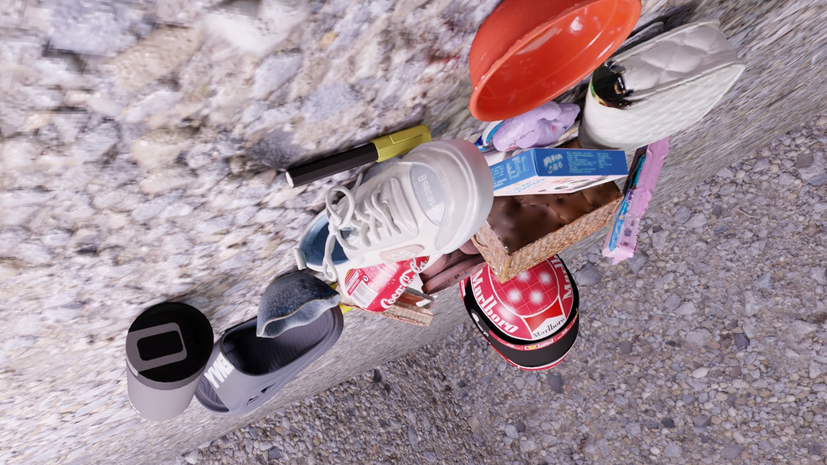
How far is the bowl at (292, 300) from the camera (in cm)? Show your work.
Edge pixels: (256, 328), (339, 295)
Real span across the line of sight ≈ 11.2 cm
Span in the image = sqrt((339 - 256)^2 + (328 - 295)^2) = 89 px
Focal length ≈ 590 px
Distance from the camera = focal length * real span / span in the image = 590 * 11.2 / 89 = 74.2 cm
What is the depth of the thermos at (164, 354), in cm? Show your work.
Edge pixels: (167, 302), (167, 420)
Real span across the line of sight ≈ 13.6 cm
Span in the image = 420 - 302 = 118 px
Distance from the camera = focal length * real span / span in the image = 590 * 13.6 / 118 = 68.0 cm
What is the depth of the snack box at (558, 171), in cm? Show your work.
Edge pixels: (490, 172), (626, 166)
Real span across the line of sight ≈ 15.4 cm
Span in the image = sqrt((626 - 490)^2 + (172 - 166)^2) = 136 px
Distance from the camera = focal length * real span / span in the image = 590 * 15.4 / 136 = 66.8 cm
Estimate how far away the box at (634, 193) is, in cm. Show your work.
Edge pixels: (654, 142), (613, 264)
Real span across the line of sight ≈ 18.5 cm
Span in the image = sqrt((654 - 613)^2 + (264 - 142)^2) = 129 px
Distance from the camera = focal length * real span / span in the image = 590 * 18.5 / 129 = 84.6 cm
